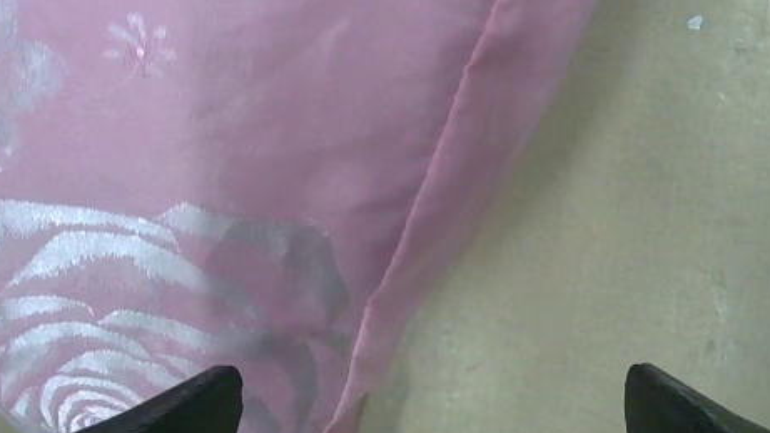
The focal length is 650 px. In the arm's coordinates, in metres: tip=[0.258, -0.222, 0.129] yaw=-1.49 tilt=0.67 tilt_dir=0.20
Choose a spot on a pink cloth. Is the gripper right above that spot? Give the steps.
Pink cloth: at (234, 97)
Going straight down, the gripper lands at: (471, 285)
Gap right in the image ~ -0.048 m
Gap up in the image ~ 0.064 m
Image right, in the arm's axes = (cos(yaw), sin(yaw)) = (cos(-1.49), sin(-1.49)) = (0.081, -0.997)
Image up, in the arm's axes = (-sin(yaw), cos(yaw)) = (0.997, 0.081)
Move = gap right * image right + gap up * image up = -0.048 * (0.081, -0.997) + 0.064 * (0.997, 0.081) = (0.060, 0.053) m
Target = tip + move = (0.258, -0.222) + (0.060, 0.053) = (0.318, -0.169) m
Distance to move = sqrt(0.060**2 + 0.053**2) = 0.080 m
Lined up (within 0.02 m)? 0.080 >= 0.02, so no
